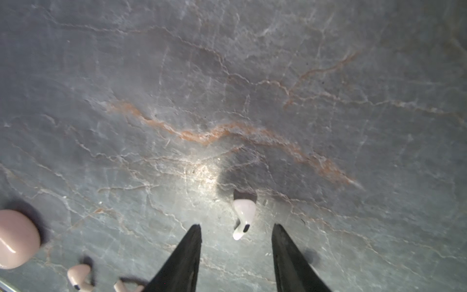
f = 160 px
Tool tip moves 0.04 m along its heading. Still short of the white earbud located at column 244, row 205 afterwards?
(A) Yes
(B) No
(B)
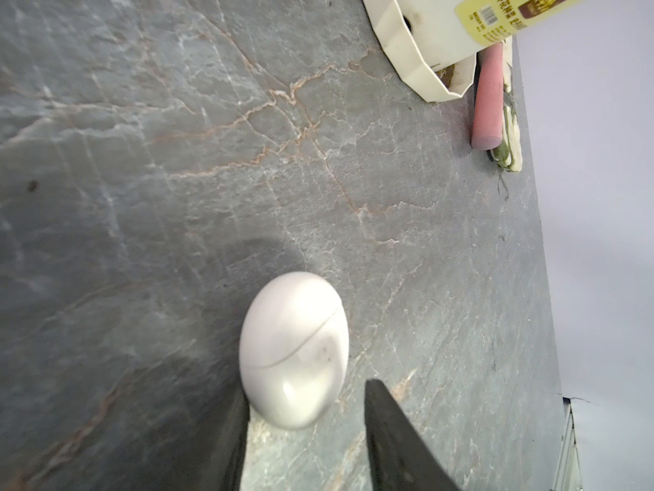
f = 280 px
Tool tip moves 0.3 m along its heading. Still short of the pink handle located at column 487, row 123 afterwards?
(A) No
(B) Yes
(A)
